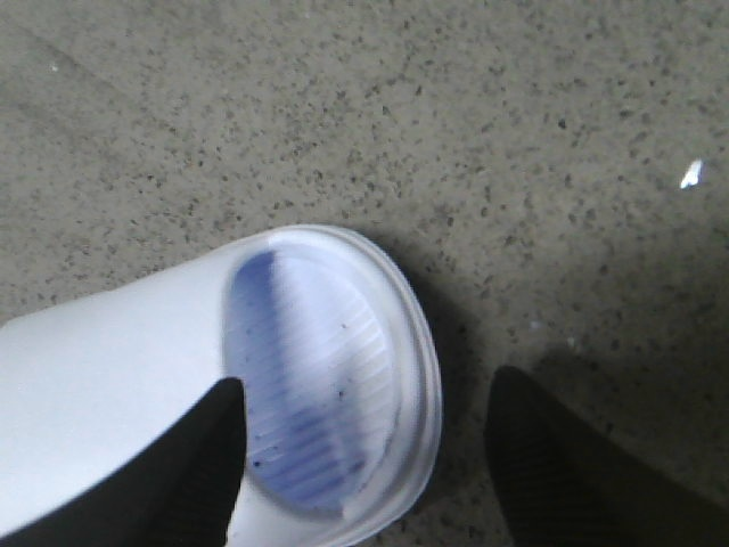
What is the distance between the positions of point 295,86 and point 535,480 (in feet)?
0.597

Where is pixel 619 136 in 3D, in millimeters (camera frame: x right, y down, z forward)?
(68, -34, 152)

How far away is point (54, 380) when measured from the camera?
154 mm

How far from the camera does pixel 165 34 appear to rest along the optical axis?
290 mm

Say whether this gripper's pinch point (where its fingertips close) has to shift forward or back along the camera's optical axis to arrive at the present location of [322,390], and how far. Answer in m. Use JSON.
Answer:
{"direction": "forward", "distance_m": 0.036}

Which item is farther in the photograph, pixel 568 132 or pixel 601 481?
pixel 568 132

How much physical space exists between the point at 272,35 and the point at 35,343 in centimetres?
15.6

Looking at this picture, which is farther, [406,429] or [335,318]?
[335,318]

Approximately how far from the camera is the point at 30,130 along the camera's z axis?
13.04 inches

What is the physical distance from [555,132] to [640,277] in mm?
49

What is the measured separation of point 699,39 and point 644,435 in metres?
0.105

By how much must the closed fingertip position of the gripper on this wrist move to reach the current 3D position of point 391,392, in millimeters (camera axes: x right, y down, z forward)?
(5, -1, 15)

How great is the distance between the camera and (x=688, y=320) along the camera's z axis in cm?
13.0

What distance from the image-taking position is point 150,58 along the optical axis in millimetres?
289

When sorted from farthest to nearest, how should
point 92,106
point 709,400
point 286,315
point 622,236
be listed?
point 92,106 > point 286,315 > point 622,236 > point 709,400

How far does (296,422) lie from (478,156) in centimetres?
9.5

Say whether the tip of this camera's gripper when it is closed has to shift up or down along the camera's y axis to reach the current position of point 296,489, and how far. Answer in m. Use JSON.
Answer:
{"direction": "down", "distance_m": 0.022}

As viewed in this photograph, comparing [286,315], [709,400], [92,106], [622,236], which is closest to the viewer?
[709,400]

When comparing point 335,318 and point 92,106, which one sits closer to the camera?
point 335,318

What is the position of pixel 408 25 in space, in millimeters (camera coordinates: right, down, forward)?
(14, -87, 206)

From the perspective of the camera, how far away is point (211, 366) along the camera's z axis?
0.141m

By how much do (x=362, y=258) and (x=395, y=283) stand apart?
0.013m

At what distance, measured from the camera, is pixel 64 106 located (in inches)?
12.58

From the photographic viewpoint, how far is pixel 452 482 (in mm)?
144

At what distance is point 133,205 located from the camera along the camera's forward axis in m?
0.254

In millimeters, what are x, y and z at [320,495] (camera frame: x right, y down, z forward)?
(-11, 55, 133)

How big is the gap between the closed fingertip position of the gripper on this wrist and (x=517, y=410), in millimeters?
33
